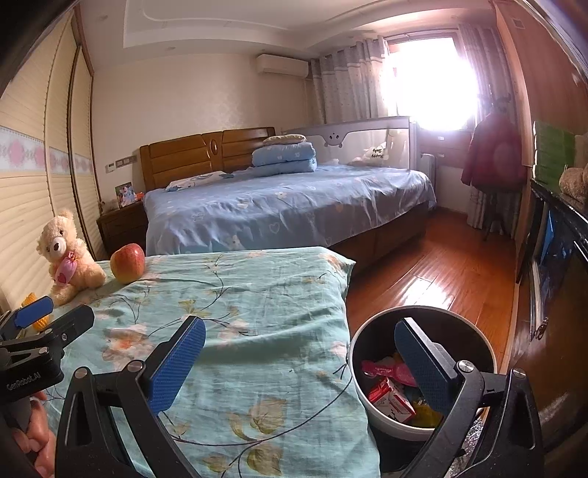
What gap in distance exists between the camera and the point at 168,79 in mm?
1757

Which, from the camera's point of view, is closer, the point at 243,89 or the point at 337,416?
the point at 337,416

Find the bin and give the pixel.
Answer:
[359,371]

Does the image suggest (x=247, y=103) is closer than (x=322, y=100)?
Yes

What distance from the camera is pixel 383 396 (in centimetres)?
18.3

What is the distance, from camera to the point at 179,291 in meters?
0.363

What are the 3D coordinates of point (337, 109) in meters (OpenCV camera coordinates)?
(0.540, -1.978, 2.639)

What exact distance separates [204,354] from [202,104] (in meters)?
2.894

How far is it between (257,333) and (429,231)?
6.226 ft

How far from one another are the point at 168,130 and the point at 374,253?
8.159 feet

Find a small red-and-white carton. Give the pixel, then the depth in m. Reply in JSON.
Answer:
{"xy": [391, 398], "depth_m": 0.179}

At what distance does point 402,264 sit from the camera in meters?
1.295

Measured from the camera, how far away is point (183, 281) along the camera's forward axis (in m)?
0.392

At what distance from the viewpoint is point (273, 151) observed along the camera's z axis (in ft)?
5.627

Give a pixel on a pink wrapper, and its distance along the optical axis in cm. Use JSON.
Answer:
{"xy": [386, 369], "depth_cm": 26.4}

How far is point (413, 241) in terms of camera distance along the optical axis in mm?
1572

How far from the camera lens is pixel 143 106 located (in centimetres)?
170.6

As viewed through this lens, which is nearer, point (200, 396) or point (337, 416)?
point (337, 416)

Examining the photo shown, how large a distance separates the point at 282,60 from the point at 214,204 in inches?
119.07

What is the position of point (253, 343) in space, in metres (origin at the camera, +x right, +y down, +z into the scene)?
(-0.051, 0.103, 0.240)
